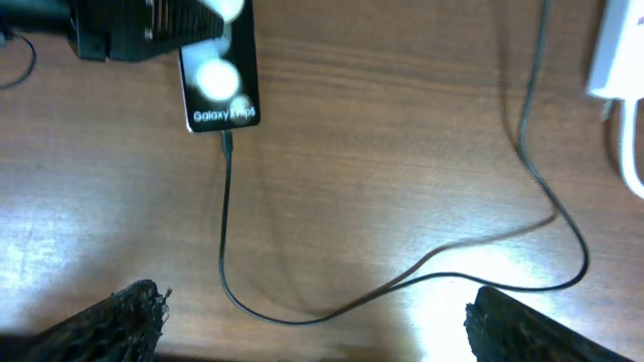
Q: Estimate the vertical offset, in the end effector's frame, from the end-effector axis to the phone. No need to be exact.
A: About 5 centimeters up.
Q: How far does the hand have to reach forward to get level with the phone? No need to be exact.
A: Approx. 24 centimeters.
Q: The phone sideways from the fingers: how far? No need to be exact.
A: About 9 centimeters to the left, I think.
